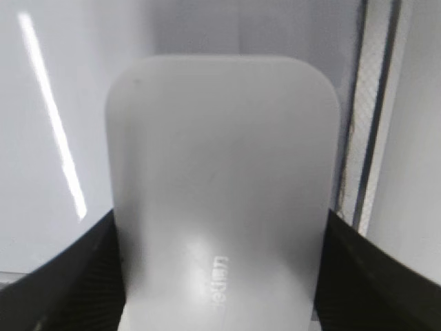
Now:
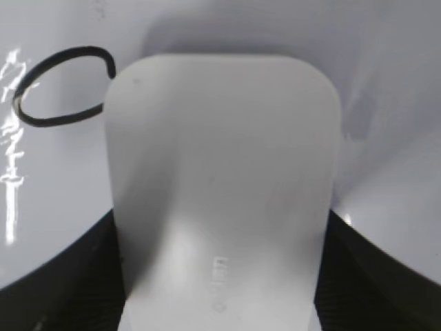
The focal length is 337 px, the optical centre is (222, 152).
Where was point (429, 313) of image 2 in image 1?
on the gripper
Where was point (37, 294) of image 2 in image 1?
on the gripper
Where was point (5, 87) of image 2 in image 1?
out of view
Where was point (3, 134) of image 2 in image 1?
out of view
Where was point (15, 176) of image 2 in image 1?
out of view
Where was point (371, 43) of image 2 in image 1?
out of view
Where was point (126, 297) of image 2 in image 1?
on the gripper
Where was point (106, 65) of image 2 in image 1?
out of view
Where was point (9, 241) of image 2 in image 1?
out of view
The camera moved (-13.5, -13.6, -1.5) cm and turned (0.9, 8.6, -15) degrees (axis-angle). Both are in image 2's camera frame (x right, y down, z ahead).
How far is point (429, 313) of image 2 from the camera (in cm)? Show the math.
Same point in image 1: it moves with the camera, so can't triangulate
Depth by eye ≈ 6.1 cm
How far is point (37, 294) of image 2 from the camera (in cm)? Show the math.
Same point in image 1: it moves with the camera, so can't triangulate
Depth by eye ≈ 6.7 cm
